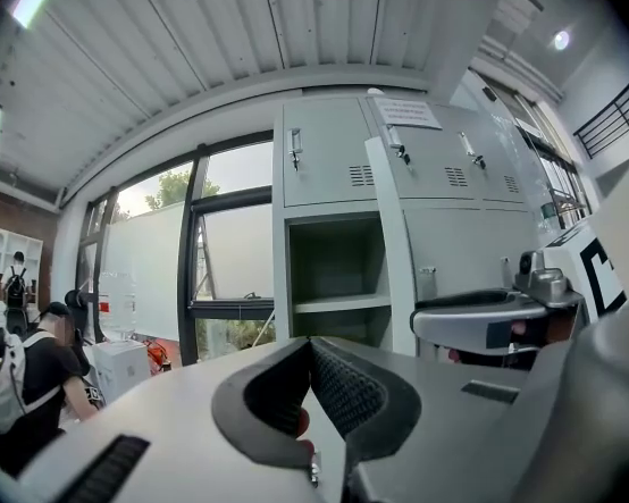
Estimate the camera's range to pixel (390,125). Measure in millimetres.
Somewhere near 439 mm.
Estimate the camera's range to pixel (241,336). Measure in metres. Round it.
The depth is 1.17 m.
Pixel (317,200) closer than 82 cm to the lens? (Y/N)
Y
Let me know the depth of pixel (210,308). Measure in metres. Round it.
I'd estimate 1.05 m.
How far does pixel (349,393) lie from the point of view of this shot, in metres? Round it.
Its depth is about 0.06 m.
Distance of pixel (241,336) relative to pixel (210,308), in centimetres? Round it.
Looks like 33 cm.
